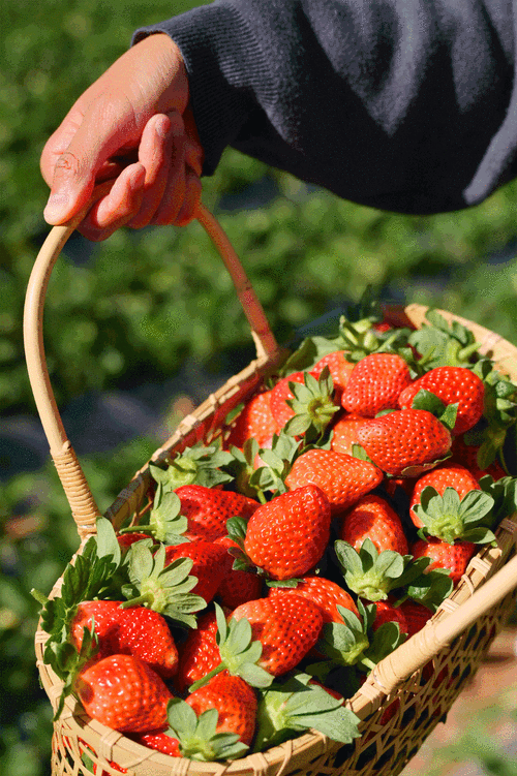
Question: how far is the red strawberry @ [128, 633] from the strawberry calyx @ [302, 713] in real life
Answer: The 3D distance between the strawberry calyx @ [302, 713] and the red strawberry @ [128, 633] comes to 7.9 cm.

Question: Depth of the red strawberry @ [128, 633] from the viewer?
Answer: Seen from the camera, the red strawberry @ [128, 633] lies at a depth of 45.0 cm.

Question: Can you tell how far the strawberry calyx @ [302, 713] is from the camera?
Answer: The strawberry calyx @ [302, 713] has a depth from the camera of 43.6 cm.

